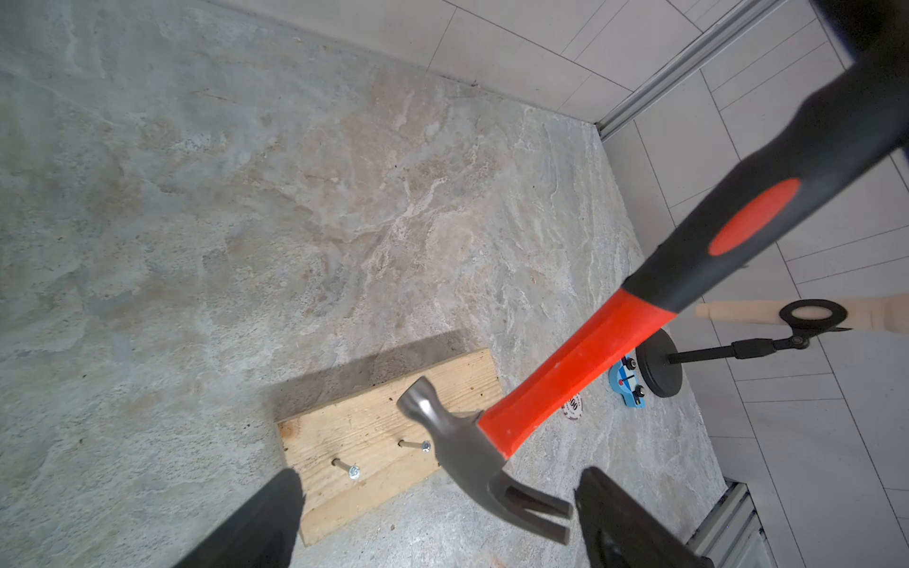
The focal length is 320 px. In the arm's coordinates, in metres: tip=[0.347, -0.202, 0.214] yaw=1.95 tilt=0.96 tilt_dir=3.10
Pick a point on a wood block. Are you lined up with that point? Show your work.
Wood block: at (355, 430)
Going straight down, the gripper lands at: (325, 452)
Error right in the picture ≈ 0.019 m
Error up in the picture ≈ 0.013 m
Picture right, in the arm's axes = (cos(yaw), sin(yaw)) = (cos(1.95), sin(1.95)) = (-0.370, 0.929)
Picture up, in the arm's axes = (-sin(yaw), cos(yaw)) = (-0.929, -0.370)
Move = error right × picture right + error up × picture up = 0.019 × (-0.370, 0.929) + 0.013 × (-0.929, -0.370) = (-0.019, 0.013) m
Goal = tip + move = (0.347, -0.202) + (-0.019, 0.013) = (0.328, -0.189) m
Length of the move = √((-0.019)² + 0.013²) = 0.023 m
Lined up (within 0.02 m)? 0.023 ≥ 0.02, so no
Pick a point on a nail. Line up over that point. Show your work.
Nail: at (352, 470)
Going straight down, the gripper lands at: (325, 452)
Error right in the picture ≈ 0.014 m
Error up in the picture ≈ -0.010 m
Picture right, in the arm's axes = (cos(yaw), sin(yaw)) = (cos(1.95), sin(1.95)) = (-0.370, 0.929)
Picture up, in the arm's axes = (-sin(yaw), cos(yaw)) = (-0.929, -0.370)
Move = error right × picture right + error up × picture up = 0.014 × (-0.370, 0.929) + (-0.010) × (-0.929, -0.370) = (0.004, 0.017) m
Goal = tip + move = (0.347, -0.202) + (0.004, 0.017) = (0.351, -0.185) m
Length of the move = √(0.004² + 0.017²) = 0.017 m
Already lined up (within 0.02 m)? 0.017 < 0.02, so yes
